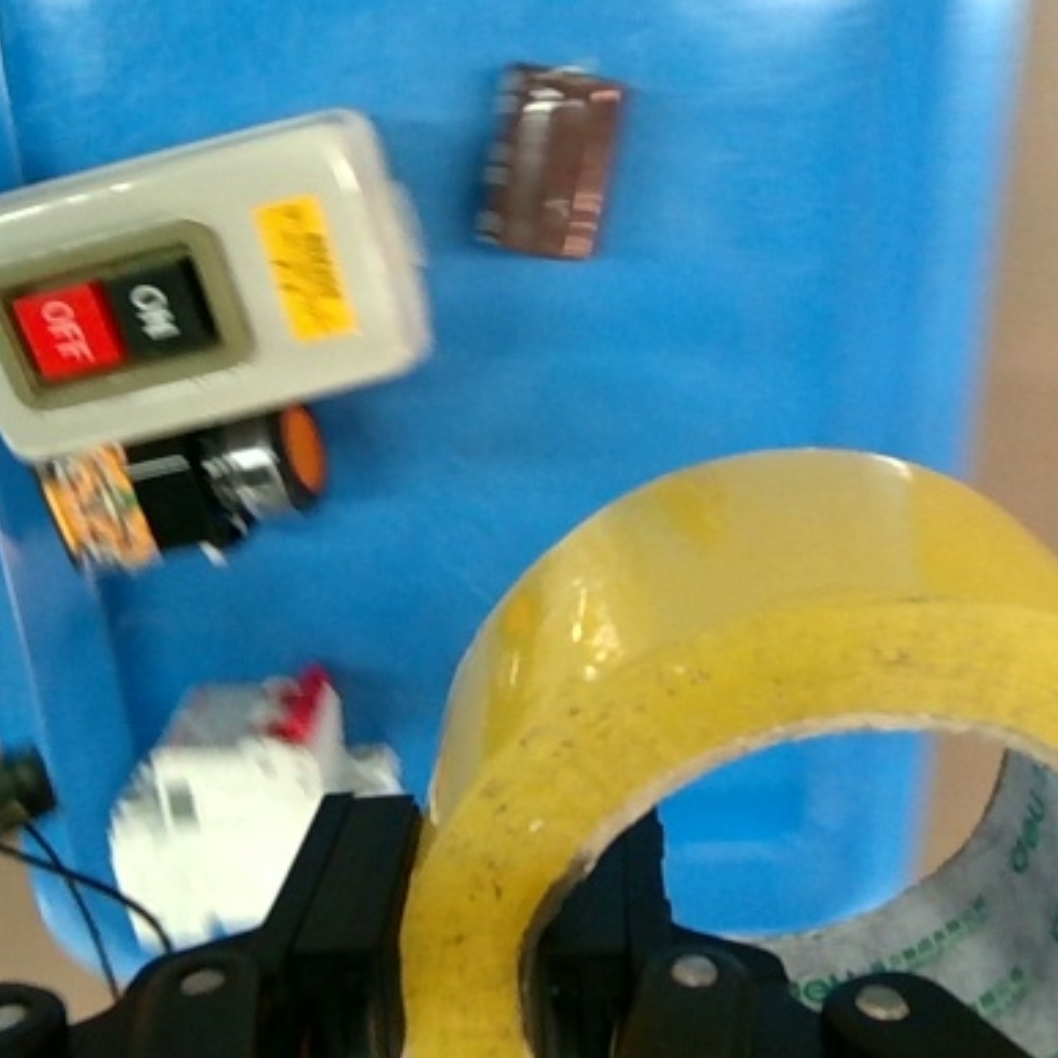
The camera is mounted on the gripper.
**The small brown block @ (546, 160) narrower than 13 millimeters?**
no

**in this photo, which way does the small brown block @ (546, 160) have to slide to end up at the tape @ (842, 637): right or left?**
right

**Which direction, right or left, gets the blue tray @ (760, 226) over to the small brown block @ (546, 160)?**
left

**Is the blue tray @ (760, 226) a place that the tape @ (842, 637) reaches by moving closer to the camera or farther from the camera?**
farther

